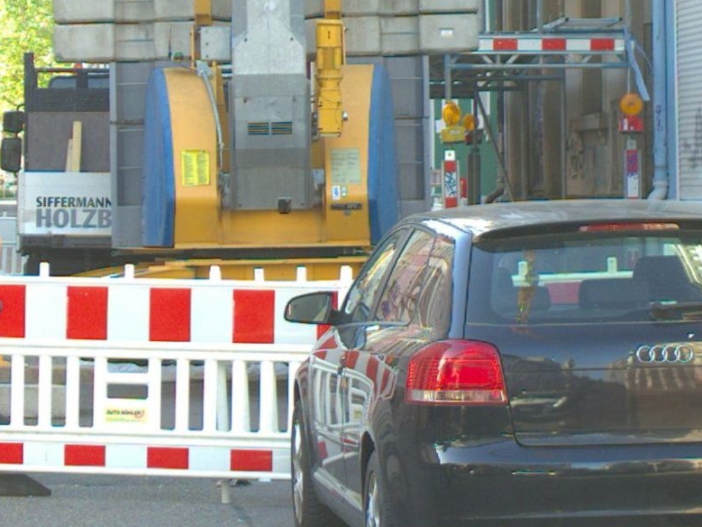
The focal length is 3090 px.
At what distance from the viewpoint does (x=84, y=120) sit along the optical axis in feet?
102

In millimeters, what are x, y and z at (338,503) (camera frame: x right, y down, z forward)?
(-52, 976, 12673)

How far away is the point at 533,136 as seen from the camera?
110 ft

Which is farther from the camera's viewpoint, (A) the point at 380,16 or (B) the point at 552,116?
(B) the point at 552,116

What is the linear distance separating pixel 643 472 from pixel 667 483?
0.08 meters

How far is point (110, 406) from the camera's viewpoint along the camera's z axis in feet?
69.1

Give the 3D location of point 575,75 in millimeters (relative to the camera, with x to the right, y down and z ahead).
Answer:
(2255, -1882, 31188)

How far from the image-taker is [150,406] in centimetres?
2090

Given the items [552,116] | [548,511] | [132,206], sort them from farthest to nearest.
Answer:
[552,116]
[132,206]
[548,511]

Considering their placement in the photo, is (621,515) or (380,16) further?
(380,16)

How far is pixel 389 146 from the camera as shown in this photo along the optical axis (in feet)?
71.3

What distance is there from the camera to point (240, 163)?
71.3 ft

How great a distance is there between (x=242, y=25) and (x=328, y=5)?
81.6 inches

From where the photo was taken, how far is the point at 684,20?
83.2 ft

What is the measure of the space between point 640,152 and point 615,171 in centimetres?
113

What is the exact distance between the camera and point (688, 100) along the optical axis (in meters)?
25.4

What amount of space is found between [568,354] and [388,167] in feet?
38.5

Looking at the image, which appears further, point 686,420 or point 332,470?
point 332,470

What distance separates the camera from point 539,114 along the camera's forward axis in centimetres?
3328

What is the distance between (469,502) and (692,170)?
15.8 metres

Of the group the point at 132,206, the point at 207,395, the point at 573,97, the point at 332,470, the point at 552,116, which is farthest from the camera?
the point at 552,116

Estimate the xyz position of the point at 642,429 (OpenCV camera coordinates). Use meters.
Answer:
(0.91, 0.52, 9.75)

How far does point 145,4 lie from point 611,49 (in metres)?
4.27
